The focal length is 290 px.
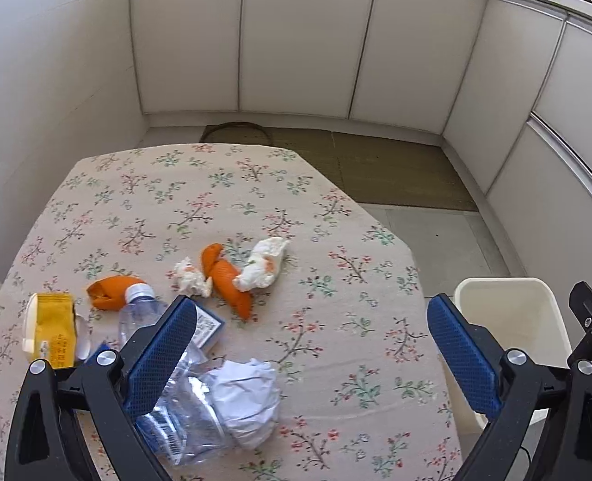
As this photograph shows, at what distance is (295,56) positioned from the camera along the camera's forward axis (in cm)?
79.8

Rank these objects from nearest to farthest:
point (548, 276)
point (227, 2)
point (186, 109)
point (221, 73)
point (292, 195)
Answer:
point (292, 195)
point (548, 276)
point (227, 2)
point (221, 73)
point (186, 109)

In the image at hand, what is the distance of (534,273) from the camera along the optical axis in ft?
1.792

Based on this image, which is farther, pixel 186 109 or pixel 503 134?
pixel 186 109

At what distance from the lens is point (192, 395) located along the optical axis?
19.4cm

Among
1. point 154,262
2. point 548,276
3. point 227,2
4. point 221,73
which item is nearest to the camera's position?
point 154,262

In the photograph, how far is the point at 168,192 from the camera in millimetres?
398

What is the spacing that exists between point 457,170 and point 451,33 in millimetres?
542

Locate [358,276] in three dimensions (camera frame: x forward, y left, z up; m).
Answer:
(0.347, -0.077, -0.045)

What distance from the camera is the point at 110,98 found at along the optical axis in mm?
696

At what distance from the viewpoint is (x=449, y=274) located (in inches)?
26.92

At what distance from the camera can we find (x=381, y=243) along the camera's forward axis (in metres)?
0.387

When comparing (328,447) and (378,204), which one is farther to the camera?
(378,204)

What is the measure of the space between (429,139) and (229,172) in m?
0.964

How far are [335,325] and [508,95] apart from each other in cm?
83.0

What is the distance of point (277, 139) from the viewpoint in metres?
0.999

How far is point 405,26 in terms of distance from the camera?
2.253ft

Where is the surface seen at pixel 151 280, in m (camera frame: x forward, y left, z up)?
(0.316, 0.176, -0.052)

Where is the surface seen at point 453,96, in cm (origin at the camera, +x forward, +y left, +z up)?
(87.1, -59.8, 54.5)

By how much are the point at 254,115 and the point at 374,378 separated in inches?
38.80

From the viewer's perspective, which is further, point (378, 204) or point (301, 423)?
point (378, 204)

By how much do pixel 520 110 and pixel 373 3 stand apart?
0.556 meters

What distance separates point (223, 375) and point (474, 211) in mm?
958
